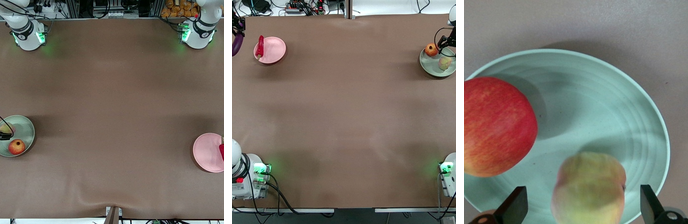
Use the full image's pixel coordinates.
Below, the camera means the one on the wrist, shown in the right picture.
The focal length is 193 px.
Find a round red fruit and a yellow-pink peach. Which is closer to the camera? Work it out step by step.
Round red fruit: pixel (484, 126), depth: about 12.8 cm
Yellow-pink peach: pixel (589, 194), depth: about 16.5 cm
Compare the depths: 12.8 < 16.5
Answer: round red fruit
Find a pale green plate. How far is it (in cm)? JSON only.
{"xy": [600, 99], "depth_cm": 19.0}
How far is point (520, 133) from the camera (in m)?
0.15
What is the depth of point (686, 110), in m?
0.20
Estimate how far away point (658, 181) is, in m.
0.20
